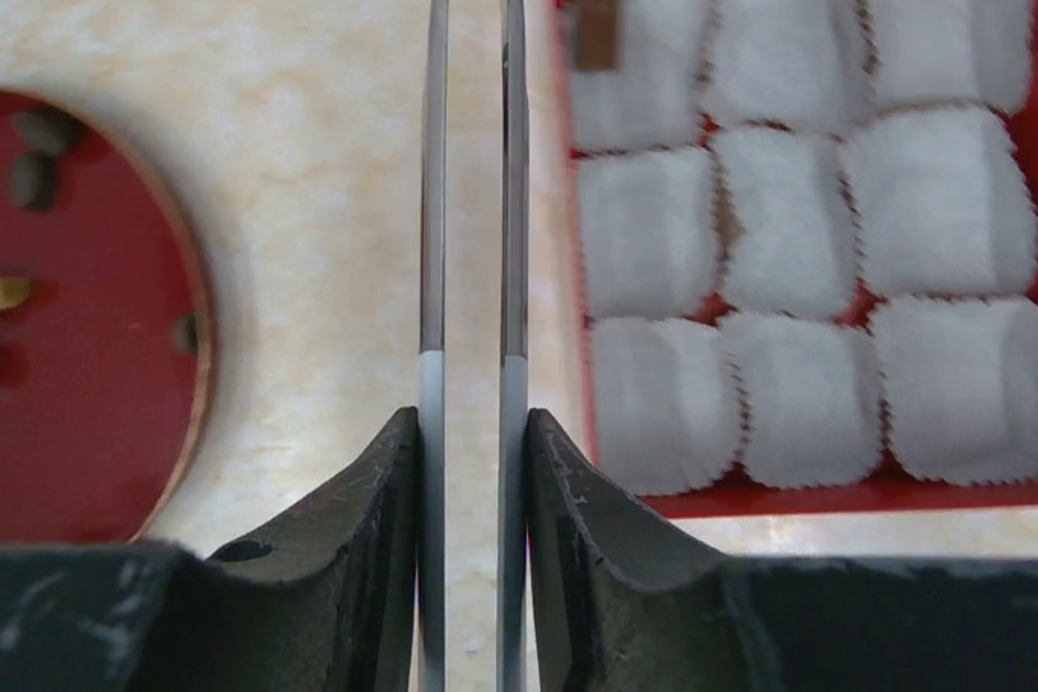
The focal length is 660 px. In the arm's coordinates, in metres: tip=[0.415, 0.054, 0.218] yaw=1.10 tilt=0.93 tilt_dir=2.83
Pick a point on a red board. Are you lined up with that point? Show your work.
Red board: at (37, 460)
Spot straight below the gripper: (562, 388)
Error right in the image ≈ -0.327 m
Error up in the image ≈ -0.050 m
Image right, in the arm's axes = (cos(yaw), sin(yaw)) = (cos(1.10), sin(1.10)) = (0.454, 0.891)
Image up, in the arm's axes = (-sin(yaw), cos(yaw)) = (-0.891, 0.454)
Move = error right × image right + error up × image up = -0.327 × (0.454, 0.891) + (-0.050) × (-0.891, 0.454) = (-0.104, -0.314) m
Target = tip + move = (0.415, 0.054) + (-0.104, -0.314) = (0.311, -0.260) m
Distance to move = √((-0.104)² + (-0.314)²) = 0.331 m
Lined up (within 0.02 m)? 0.331 ≥ 0.02, so no
